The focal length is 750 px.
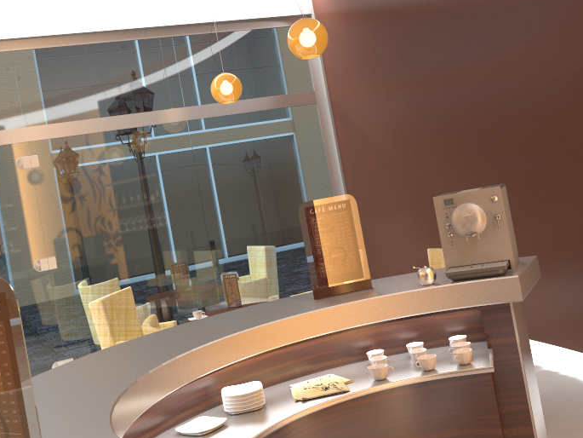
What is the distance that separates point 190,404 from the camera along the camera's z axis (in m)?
2.78

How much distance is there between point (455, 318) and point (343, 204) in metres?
0.66

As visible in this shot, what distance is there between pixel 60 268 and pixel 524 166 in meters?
4.39

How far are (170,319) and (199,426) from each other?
204 inches

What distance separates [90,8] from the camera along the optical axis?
741cm

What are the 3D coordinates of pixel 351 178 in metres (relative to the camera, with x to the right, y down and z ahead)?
(0.66, -0.45, 8.34)

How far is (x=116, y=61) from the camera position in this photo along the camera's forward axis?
24.9 ft

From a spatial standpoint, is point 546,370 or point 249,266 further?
point 249,266

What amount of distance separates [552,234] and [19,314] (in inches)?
192

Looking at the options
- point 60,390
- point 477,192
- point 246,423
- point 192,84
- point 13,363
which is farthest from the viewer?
point 192,84

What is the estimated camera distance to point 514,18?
5389 millimetres

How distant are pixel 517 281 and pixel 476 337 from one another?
0.37 m

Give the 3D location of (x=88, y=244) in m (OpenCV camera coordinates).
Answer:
(-2.01, 0.25, 7.41)

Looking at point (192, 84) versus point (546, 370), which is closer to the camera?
point (546, 370)

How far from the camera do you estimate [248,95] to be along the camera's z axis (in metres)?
8.17

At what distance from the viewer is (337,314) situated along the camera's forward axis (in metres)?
2.97

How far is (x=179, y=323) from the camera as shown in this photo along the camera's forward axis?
776cm

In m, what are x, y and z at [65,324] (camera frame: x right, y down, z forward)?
(-2.19, 1.02, 7.29)

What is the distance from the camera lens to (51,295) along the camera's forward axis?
23.8 feet

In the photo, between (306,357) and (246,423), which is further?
(306,357)

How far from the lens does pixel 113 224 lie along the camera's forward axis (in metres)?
7.52

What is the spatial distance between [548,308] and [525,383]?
2873 mm

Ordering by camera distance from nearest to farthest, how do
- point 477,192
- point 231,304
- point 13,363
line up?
point 13,363 → point 477,192 → point 231,304
